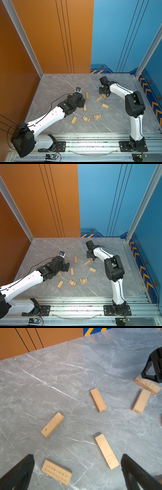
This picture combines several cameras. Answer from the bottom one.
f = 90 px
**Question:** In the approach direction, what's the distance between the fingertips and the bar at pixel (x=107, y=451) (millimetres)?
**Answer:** 95

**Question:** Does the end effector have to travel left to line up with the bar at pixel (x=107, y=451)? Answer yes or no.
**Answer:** no

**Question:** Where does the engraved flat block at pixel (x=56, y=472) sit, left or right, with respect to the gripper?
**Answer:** left

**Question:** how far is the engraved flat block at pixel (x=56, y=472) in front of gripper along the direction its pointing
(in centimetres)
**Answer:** 7.1

